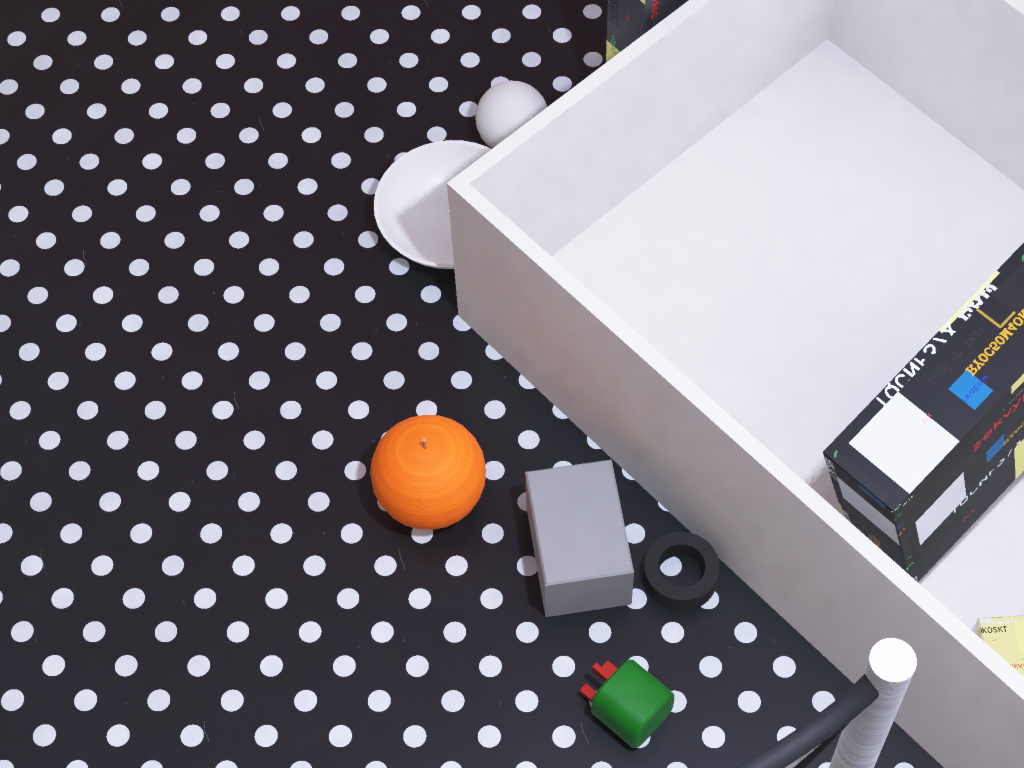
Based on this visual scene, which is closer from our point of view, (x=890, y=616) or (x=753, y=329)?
(x=890, y=616)

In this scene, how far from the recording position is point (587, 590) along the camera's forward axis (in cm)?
132.0

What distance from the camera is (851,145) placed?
153.6 centimetres

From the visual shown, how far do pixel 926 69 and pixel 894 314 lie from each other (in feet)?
0.654

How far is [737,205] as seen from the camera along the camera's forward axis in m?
1.511

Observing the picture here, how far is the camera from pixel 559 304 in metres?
1.304

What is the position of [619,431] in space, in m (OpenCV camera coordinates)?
(0.074, 0.033, 1.364)

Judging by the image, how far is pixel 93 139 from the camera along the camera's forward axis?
5.116 feet

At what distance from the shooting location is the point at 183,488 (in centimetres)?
140.5

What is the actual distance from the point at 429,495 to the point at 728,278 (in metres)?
0.306

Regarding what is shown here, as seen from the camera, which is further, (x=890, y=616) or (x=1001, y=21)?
(x=1001, y=21)

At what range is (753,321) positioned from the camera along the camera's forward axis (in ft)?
4.788

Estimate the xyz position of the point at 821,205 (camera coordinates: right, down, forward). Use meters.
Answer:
(0.237, -0.136, 1.509)

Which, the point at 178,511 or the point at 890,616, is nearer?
the point at 890,616

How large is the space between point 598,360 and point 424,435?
0.130m

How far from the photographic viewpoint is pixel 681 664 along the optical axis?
1.331 meters

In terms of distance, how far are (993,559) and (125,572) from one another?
1.972ft
